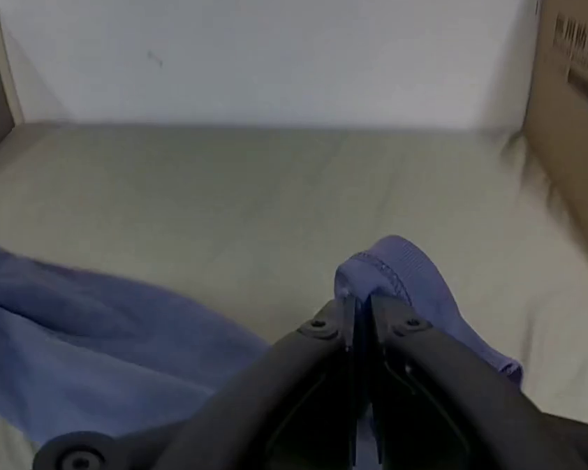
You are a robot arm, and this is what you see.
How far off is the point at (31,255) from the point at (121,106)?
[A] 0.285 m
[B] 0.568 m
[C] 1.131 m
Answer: B
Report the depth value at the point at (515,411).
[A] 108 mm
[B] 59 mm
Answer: B
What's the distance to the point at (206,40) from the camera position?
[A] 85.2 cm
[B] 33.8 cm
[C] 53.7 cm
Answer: A
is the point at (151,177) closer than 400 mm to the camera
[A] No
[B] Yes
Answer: A
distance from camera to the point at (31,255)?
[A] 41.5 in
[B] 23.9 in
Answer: B
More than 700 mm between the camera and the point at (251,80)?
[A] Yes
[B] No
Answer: A
